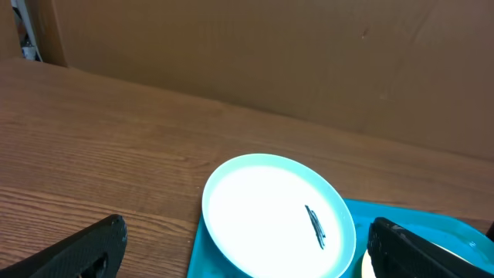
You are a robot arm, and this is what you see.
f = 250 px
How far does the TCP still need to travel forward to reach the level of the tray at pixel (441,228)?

The tray at pixel (441,228) is 0.206 metres ahead.

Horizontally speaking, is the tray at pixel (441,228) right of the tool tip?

Yes.

